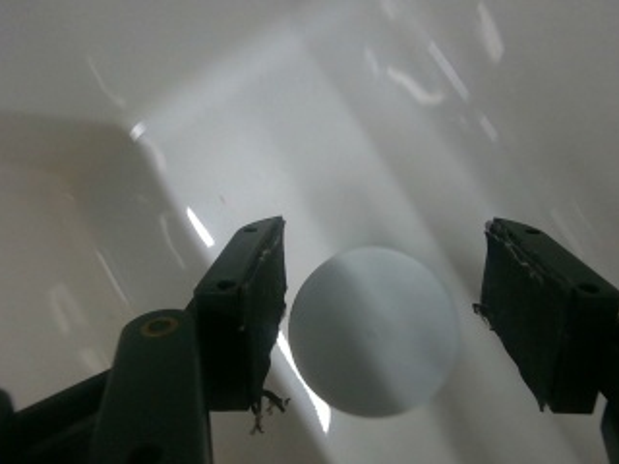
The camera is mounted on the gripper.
From where the picture was taken, the surface at <281, 207> is about sixteen centimetres away.
The distance between the lens and the surface at <507, 252> is nine centimetres.
The distance from the camera to the surface at <594, 300> is six centimetres.
Between the surface at <310, 118> and the surface at <523, 343>, the lens is nearest to the surface at <523, 343>.
The distance from the camera to the surface at <573, 358> comes out to seven centimetres.
Relative to the camera, the surface at <165, 221> sits at a depth of seventeen centimetres.
